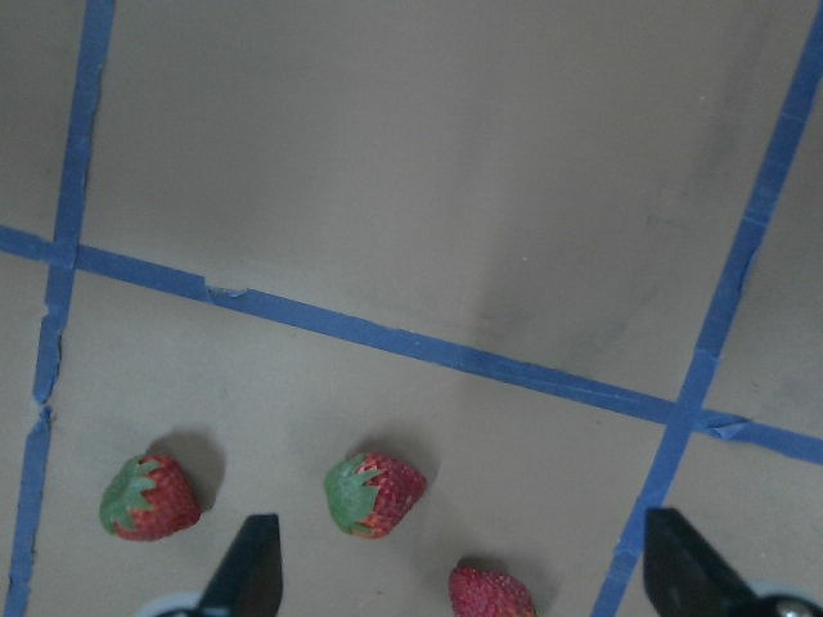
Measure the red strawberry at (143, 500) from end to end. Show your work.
True size ≈ 3.1 cm
Edge pixels: (125, 463), (161, 537)
Apparent size = √((161 − 125)² + (537 − 463)²) = 82 px
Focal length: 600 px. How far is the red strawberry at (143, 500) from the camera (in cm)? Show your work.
Distance = focal length × true size ÷ apparent size = 600 × 3.1 ÷ 82 = 22.7 cm
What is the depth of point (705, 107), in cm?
20.4
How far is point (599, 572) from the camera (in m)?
0.245
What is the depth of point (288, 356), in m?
0.230
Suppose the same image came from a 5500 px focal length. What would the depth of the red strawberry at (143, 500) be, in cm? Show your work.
Distance = focal length × true size ÷ apparent size = 5500 × 3.1 ÷ 82 = 207.9 cm
